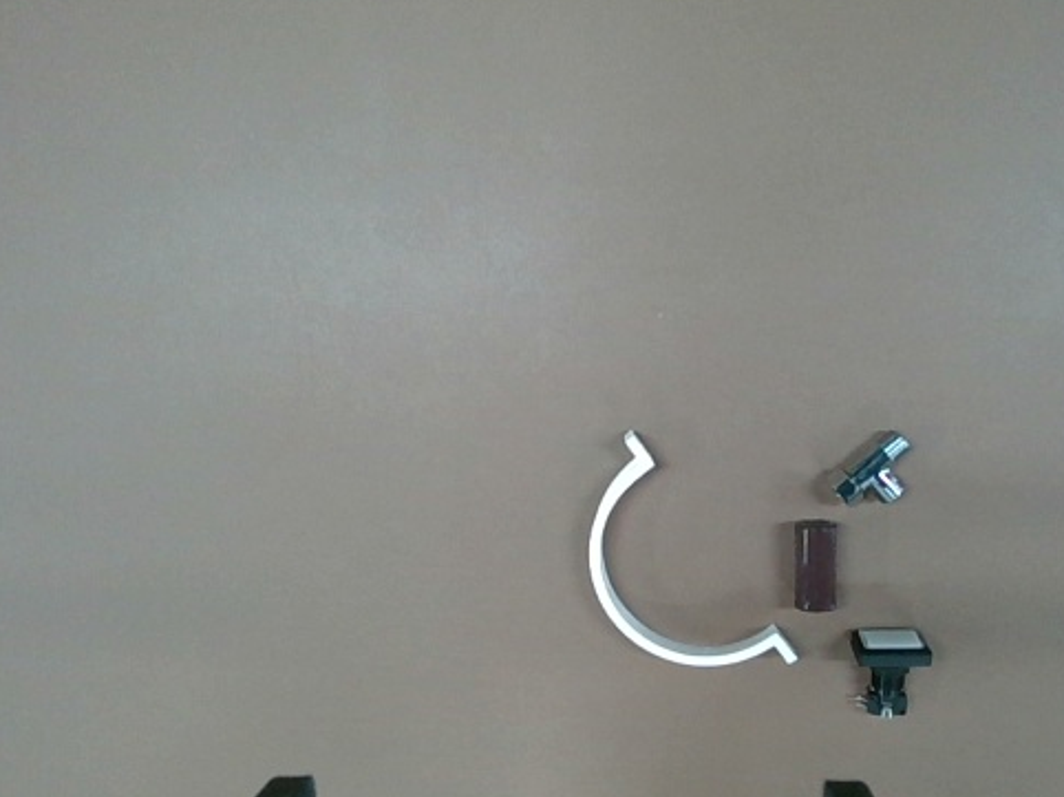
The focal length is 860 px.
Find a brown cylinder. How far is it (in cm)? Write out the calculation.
Pixel: (815, 535)
Edges: (815, 519), (815, 610)
Size in pixels = 610 - 519 = 91 px
True size ≈ 6.3 cm
Depth = focal length * true size / size in pixels = 860 * 6.3 / 91 = 59.5 cm
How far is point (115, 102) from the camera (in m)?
0.588
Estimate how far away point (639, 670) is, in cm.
63.8
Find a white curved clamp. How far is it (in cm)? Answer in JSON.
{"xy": [667, 650], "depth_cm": 61.2}
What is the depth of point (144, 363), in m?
0.619
